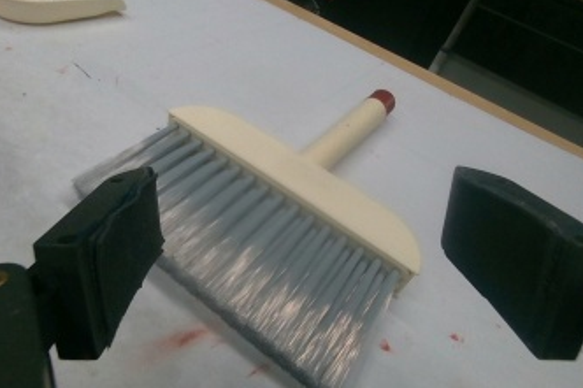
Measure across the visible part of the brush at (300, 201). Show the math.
True size ≈ 15.4 cm
Edges: (188, 108), (403, 286)
Size in pixels = √((403 - 188)² + (286 - 108)²) = 279 px
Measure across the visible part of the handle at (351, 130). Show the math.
True size ≈ 2.0 cm
Edges: (342, 119), (360, 140)
Size in pixels = √((360 - 342)² + (140 - 119)²) = 28 px
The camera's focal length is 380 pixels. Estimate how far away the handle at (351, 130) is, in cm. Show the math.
Depth = focal length × true size / size in pixels = 380 × 2.0 / 28 = 27.1 cm
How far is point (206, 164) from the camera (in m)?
0.210
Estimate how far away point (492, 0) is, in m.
1.385
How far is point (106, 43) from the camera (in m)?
0.307
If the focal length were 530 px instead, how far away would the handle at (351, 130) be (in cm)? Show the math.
Depth = focal length × true size / size in pixels = 530 × 2.0 / 28 = 37.9 cm
